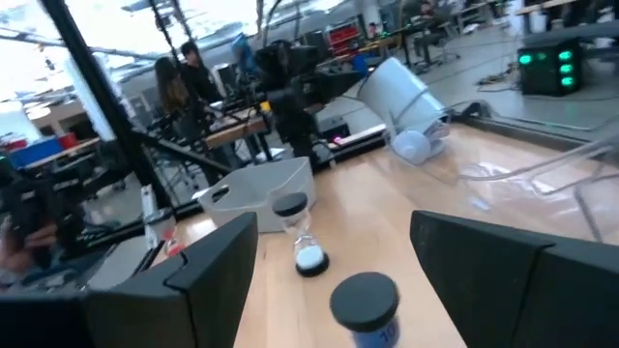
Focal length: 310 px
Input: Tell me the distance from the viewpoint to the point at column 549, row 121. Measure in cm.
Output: Looks like 259.3 centimeters.
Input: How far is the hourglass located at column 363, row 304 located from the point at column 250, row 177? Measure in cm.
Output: Close to 50.9 centimeters.
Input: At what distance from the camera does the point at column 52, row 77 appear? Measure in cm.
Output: Its depth is about 326.6 centimeters.
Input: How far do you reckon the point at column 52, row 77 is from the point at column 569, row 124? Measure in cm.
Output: Straight line: 483.5 centimeters.
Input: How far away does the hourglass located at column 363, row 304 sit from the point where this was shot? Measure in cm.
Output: 19.8 centimeters or so.
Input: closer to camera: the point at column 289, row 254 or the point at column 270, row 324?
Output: Should be the point at column 270, row 324.
